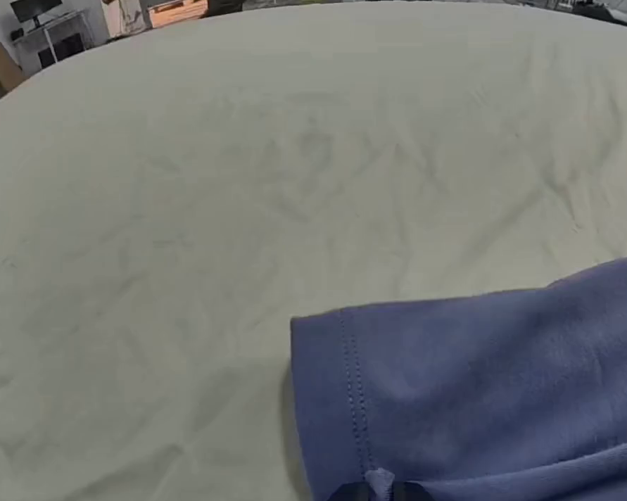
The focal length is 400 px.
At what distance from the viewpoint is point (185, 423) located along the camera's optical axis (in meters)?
0.14

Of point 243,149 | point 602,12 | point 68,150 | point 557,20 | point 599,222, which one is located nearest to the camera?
point 599,222

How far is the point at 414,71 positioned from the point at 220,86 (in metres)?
0.21

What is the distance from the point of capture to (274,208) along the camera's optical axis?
228 millimetres

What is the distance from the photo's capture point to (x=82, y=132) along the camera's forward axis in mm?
404

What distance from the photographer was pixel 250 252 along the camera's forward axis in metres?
0.20

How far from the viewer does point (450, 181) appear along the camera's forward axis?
22.8 cm

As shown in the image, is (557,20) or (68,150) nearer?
(68,150)

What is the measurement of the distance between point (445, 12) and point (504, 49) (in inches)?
12.91

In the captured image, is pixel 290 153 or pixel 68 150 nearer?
pixel 290 153

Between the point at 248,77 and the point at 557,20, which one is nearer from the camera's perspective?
the point at 248,77

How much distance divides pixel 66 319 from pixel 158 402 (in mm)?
85

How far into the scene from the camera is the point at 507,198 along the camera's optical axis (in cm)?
21.2

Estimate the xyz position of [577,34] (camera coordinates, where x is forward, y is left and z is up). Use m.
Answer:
(0.611, -0.495, 0.461)

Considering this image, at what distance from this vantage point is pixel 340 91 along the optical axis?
35.5 cm

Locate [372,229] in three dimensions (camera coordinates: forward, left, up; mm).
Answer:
(204, -30, 11)

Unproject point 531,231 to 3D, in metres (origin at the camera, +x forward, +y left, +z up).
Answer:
(0.190, -0.114, 0.013)

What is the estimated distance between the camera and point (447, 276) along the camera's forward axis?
0.572 ft

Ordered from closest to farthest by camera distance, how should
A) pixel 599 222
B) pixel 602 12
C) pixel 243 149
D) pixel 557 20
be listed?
pixel 599 222, pixel 243 149, pixel 557 20, pixel 602 12

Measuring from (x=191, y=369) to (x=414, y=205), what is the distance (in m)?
0.14

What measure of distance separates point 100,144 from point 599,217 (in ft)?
1.38

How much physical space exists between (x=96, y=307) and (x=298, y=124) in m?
0.20

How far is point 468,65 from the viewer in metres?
0.40
